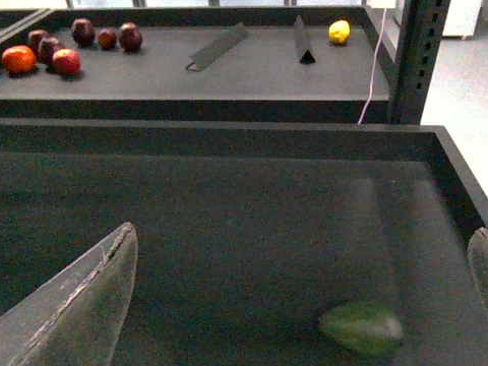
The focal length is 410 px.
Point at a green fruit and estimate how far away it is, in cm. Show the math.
Pixel: (362, 325)
Endpoints: (330, 309), (399, 344)
Span in the image = √((399 - 330)² + (344 - 309)²) = 77 px
Physical span ≈ 8.4 cm
Distance = focal length · physical span / span in the image = 410 · 8.4 / 77 = 44.7 cm
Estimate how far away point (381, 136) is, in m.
0.773
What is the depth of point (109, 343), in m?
0.086
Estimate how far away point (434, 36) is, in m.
0.682
